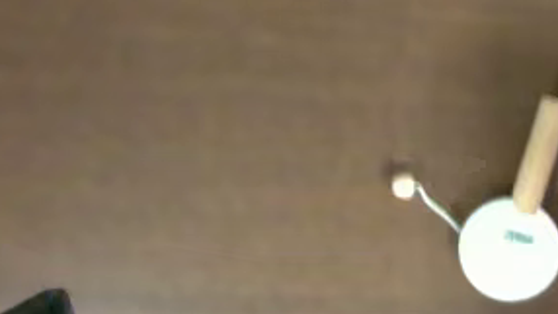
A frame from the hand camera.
pixel <375, 291> distance to camera:
33.0 cm.
camera range to pixel <447, 149>:
31.7 cm.
viewer distance to pixel <180, 114>:
34.4 cm.
